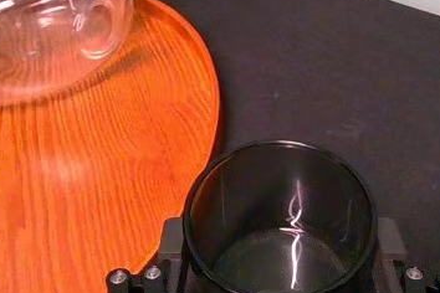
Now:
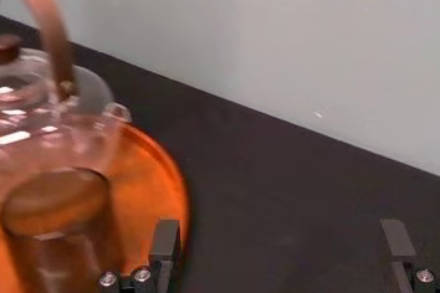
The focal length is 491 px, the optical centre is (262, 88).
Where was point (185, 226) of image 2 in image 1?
[215, 114]
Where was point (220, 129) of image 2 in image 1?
out of view
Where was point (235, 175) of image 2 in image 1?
[279, 53]
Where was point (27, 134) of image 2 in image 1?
[12, 4]
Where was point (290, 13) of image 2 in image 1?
out of view
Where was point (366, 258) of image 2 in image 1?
out of view
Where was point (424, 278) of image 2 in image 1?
on the gripper
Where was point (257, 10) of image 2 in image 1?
out of view
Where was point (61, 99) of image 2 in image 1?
out of view
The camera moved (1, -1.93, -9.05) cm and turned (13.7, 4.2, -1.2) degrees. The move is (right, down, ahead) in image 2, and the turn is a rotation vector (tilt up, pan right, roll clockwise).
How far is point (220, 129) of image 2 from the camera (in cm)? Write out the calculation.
Same point in image 1: out of view, so can't triangulate
Estimated depth ≈ 49.5 cm
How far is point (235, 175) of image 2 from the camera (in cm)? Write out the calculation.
Same point in image 1: (279, 53)
Lens distortion: small
Without the rotation = (279, 53) rotated by (-13.7, -4.2, 1.2) degrees = (242, 171)
Disparity in x = 242 - 235 = 7 px, too small to triangulate
Estimated depth ≈ 42.7 cm
